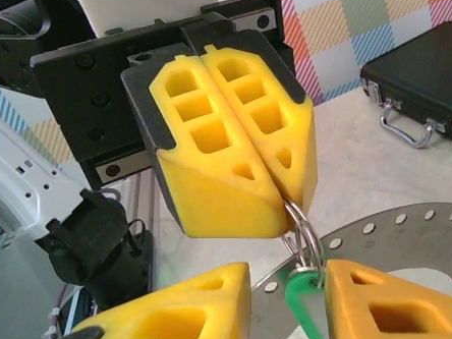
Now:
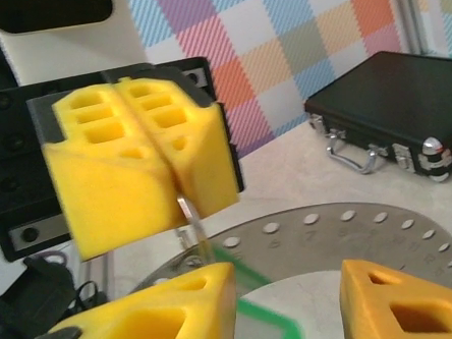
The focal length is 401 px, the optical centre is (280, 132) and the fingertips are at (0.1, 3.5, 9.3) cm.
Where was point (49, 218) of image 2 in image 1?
[128, 156]
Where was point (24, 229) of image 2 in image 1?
[108, 166]
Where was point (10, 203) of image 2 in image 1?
[97, 148]
